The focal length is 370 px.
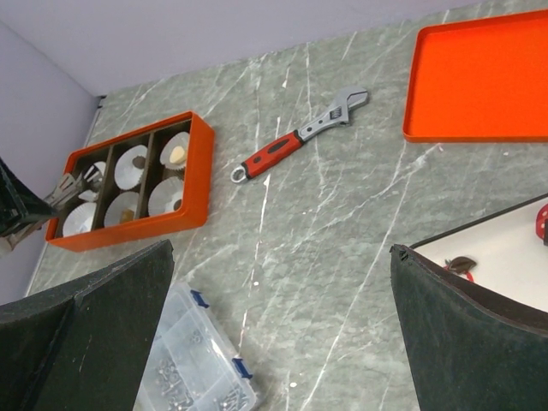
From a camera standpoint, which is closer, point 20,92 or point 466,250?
point 466,250

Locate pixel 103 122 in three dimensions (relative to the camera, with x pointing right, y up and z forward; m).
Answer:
(-0.400, 0.196, 0.887)

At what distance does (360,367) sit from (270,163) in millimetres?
325

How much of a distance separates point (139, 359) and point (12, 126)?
87.3cm

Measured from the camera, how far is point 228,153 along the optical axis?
0.659 m

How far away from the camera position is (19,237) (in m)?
0.564

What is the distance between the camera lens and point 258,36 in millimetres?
695

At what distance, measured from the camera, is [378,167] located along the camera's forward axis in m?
0.516

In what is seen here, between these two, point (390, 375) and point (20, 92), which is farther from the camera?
point (20, 92)

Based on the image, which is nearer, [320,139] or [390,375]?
[390,375]

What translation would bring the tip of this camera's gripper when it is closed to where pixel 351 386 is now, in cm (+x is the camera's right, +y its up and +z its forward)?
(8.7, -19.0, 27.2)

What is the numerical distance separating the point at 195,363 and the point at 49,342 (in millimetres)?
451

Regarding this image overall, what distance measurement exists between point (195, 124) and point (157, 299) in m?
0.548

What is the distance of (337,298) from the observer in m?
0.470

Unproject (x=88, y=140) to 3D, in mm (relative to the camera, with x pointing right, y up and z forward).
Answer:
(-437, 153, 895)

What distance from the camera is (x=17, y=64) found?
81.5 centimetres

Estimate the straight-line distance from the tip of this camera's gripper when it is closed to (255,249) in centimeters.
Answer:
40.8

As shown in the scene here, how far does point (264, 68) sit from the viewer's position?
706 millimetres

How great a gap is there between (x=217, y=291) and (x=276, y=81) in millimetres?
383

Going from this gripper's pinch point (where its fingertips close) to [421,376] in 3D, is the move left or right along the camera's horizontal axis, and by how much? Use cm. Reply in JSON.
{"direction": "right", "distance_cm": 4.3}

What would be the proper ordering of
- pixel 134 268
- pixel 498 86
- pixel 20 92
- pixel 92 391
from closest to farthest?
pixel 92 391, pixel 134 268, pixel 498 86, pixel 20 92

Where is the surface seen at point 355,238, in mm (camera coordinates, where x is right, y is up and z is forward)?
(109, -44, 490)

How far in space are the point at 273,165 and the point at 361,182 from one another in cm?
15.3

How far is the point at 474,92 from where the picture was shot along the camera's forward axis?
49.3cm

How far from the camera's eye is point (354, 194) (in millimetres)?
516

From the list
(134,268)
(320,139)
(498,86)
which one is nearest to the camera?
(134,268)

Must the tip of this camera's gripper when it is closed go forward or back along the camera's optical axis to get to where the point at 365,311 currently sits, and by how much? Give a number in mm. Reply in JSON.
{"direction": "forward", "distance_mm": 298}
